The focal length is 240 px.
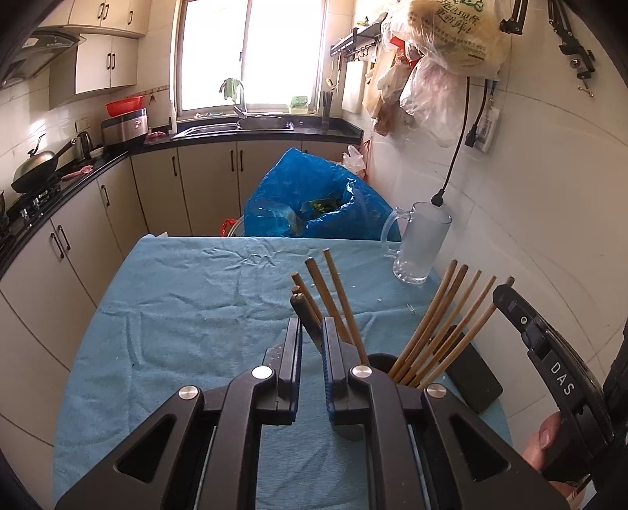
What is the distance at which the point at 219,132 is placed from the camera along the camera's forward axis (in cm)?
120.8

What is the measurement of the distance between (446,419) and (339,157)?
1446 mm

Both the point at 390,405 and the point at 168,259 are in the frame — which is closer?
the point at 390,405

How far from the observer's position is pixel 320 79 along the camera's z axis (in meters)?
1.422

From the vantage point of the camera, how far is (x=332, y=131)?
1.327 metres

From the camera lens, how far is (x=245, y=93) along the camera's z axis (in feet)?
4.895

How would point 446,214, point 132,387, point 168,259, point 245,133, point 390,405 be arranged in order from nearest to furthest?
point 390,405, point 132,387, point 446,214, point 168,259, point 245,133

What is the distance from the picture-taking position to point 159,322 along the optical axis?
1.086 ft

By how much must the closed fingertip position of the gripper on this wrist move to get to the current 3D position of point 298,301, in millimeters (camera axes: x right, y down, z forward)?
(-6, -14, -7)

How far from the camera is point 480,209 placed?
1.529 feet

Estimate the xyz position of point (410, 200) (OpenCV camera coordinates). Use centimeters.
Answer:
(35.6, -22.4, 79.6)

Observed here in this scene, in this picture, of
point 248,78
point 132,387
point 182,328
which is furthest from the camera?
point 248,78

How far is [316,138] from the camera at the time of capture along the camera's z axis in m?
1.239

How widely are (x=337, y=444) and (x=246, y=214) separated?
1.977ft

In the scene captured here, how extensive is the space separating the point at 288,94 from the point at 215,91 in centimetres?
59.3

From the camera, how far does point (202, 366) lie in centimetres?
29.2

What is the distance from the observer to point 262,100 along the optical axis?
5.100ft

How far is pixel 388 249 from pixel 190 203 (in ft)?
4.468

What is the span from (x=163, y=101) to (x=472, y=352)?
224.2 cm

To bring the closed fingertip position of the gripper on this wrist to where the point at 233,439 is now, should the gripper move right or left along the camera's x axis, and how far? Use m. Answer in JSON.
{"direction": "left", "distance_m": 0.020}

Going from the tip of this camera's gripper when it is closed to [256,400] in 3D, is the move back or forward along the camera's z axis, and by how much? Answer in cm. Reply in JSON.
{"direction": "back", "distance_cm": 6.4}

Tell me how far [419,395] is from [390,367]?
0.582ft

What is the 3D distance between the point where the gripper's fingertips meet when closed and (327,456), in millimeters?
216

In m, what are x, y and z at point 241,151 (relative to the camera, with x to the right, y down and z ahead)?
(-0.397, -0.633, 1.233)

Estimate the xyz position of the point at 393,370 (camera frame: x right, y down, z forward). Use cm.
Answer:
(8.1, 10.7, 21.1)

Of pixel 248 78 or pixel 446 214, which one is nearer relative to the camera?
pixel 446 214
